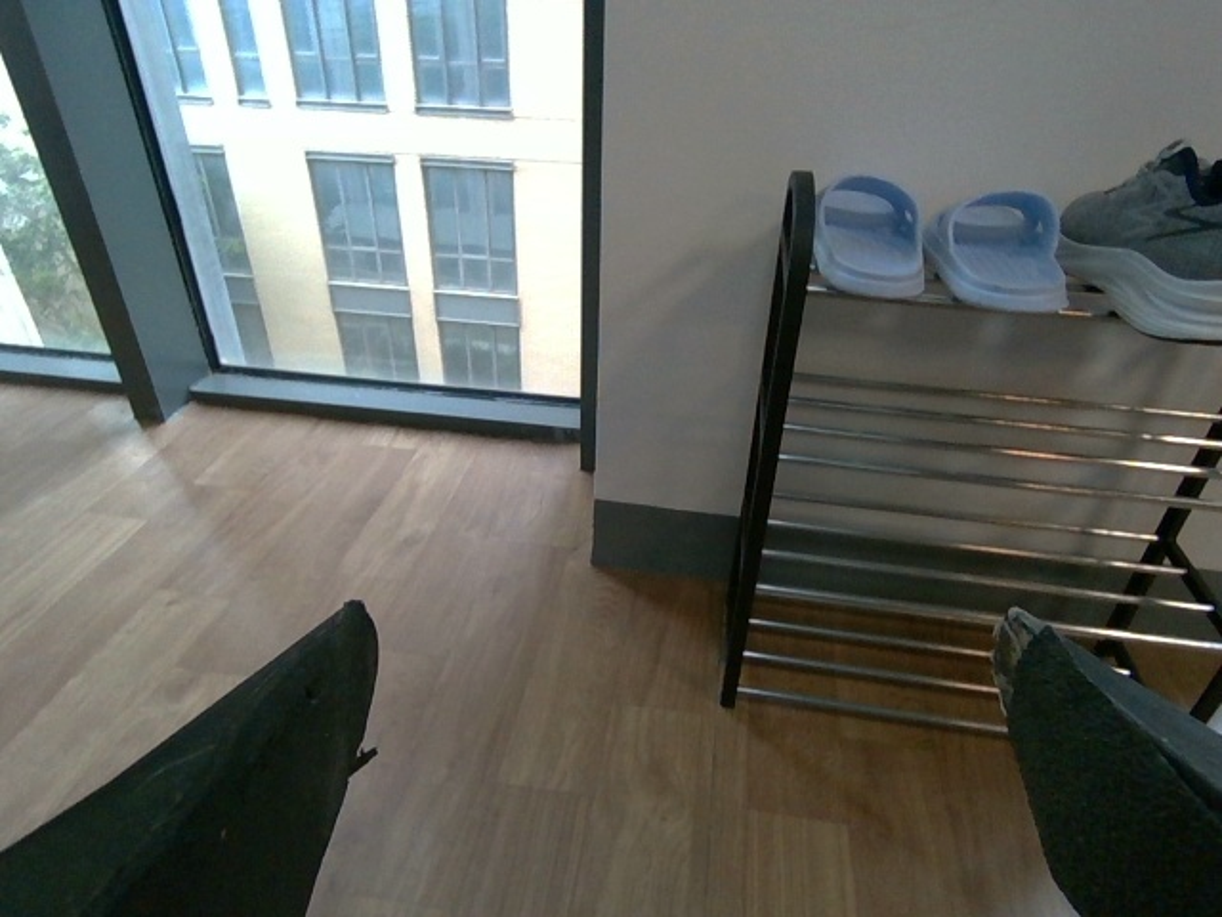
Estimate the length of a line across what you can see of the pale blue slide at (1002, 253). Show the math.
Real size: about 9.9 cm
Edge pixels: (930, 261), (1055, 248)
Size in pixels = sqrt((1055 - 930)^2 + (261 - 248)^2) = 126 px
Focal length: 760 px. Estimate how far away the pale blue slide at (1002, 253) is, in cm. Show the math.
Depth = focal length * real size / size in pixels = 760 * 9.9 / 126 = 59.7 cm
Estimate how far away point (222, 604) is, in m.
0.984
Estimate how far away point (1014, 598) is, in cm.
89.7
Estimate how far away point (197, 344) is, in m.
1.455
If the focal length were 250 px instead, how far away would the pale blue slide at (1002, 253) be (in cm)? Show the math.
Depth = focal length * real size / size in pixels = 250 * 9.9 / 126 = 19.6 cm
